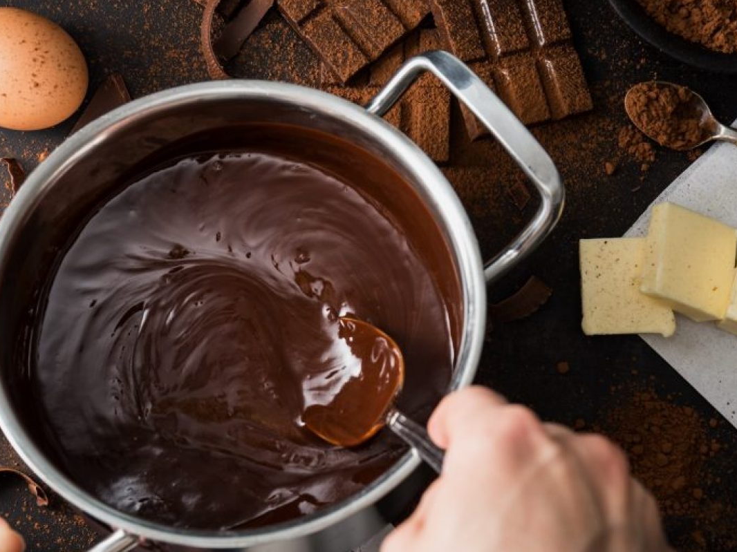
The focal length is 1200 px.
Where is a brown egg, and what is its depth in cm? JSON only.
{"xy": [15, 69], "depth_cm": 45.9}
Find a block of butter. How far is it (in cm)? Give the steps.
Pixel: (690, 262)
Endpoints: (670, 203), (708, 320)
Apparent span = √((708 − 670)² + (320 − 203)²) = 123 px
Physical span ≈ 4.8 cm
Depth = focal length × physical span ÷ apparent span = 1200 × 4.8 ÷ 123 = 46.8 cm
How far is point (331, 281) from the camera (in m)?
0.419
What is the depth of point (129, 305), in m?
0.418
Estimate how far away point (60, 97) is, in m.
0.468
